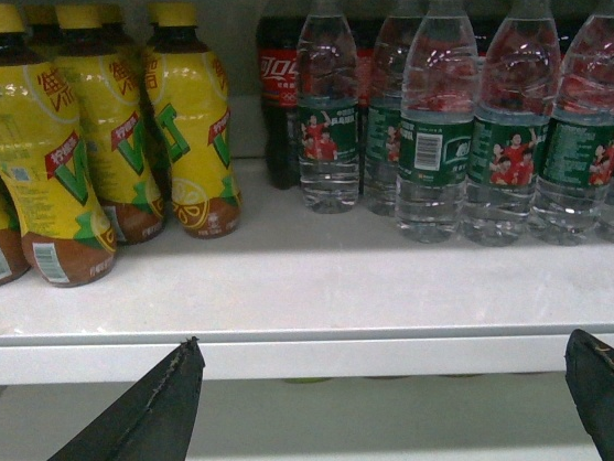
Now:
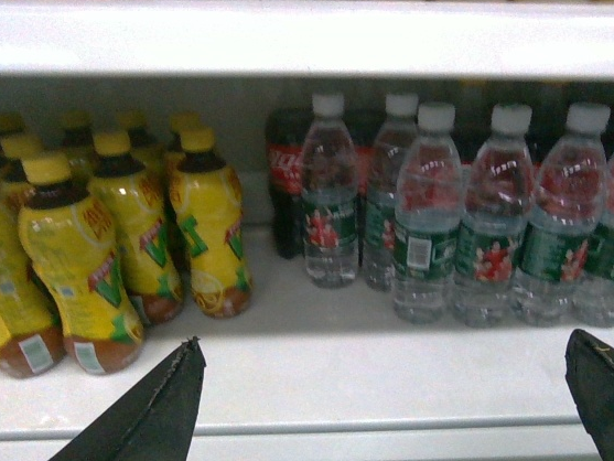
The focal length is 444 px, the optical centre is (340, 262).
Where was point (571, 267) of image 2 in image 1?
[601, 168]
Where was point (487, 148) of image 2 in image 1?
[508, 21]
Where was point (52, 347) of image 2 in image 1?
[10, 256]
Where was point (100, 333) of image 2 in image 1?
[63, 232]
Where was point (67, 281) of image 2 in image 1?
[20, 161]
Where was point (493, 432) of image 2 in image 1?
[516, 342]
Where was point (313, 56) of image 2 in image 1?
out of view
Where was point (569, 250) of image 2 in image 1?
[599, 147]
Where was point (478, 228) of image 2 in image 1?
[497, 119]
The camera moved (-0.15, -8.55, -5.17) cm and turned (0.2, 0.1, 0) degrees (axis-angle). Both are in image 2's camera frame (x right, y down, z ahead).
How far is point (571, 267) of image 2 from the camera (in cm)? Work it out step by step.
In image 1: (601, 168)
Lens distortion: small
With the camera's turn undone = (601, 168) rotated by (-0.2, -0.1, 0) degrees = (600, 170)
Disparity in y = 170 - 267 = -97 px
Pixels from centre = 170 - 262 = -92 px
Depth = (focal length * move down - pixels from centre * move ahead) / disparity = (444 * (-8.55) - (-92) * (-5.17)) / (-97) = (-3796.2 - 475.64) / (-97) = -4271.84 / (-97) = 44.0 cm
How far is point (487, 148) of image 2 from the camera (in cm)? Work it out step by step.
In image 1: (508, 21)
Lens distortion: small
With the camera's turn undone = (508, 21) rotated by (-0.2, -0.1, 0) degrees = (507, 23)
Disparity in y = 23 - 148 = -125 px
Pixels from centre = 23 - 262 = -239 px
Depth = (focal length * move down - pixels from centre * move ahead) / disparity = (444 * (-8.55) - (-239) * (-5.17)) / (-125) = (-3796.2 - 1235.63) / (-125) = -5031.83 / (-125) = 40.3 cm
